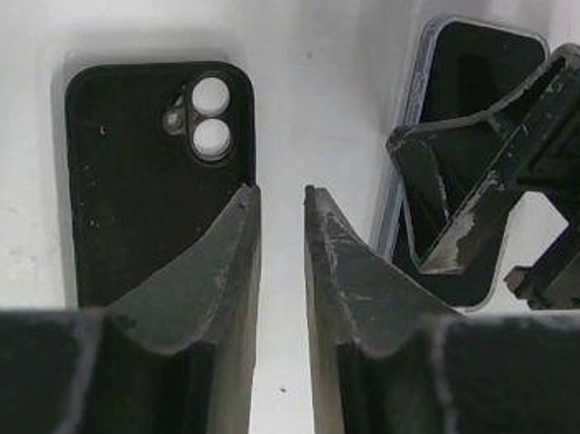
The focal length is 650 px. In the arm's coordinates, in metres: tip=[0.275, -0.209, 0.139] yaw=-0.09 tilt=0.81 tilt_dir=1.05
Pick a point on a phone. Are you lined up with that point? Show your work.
Phone: pixel (161, 132)
Where the gripper would land, going straight down: (156, 122)
Gap right in the image ≈ 0.002 m
Gap up in the image ≈ -0.004 m
Image right, in the arm's axes = (cos(yaw), sin(yaw)) = (cos(-0.09), sin(-0.09)) = (0.996, -0.090)
Image up, in the arm's axes = (-sin(yaw), cos(yaw)) = (0.090, 0.996)
Move = gap right * image right + gap up * image up = 0.002 * (0.996, -0.090) + (-0.004) * (0.090, 0.996) = (0.002, -0.004) m
New position = tip + move = (0.275, -0.209) + (0.002, -0.004) = (0.277, -0.213) m
Length of the move = sqrt(0.002^2 + (-0.004)^2) = 0.004 m
Lined up (within 0.02 m)? 0.004 < 0.02, so yes
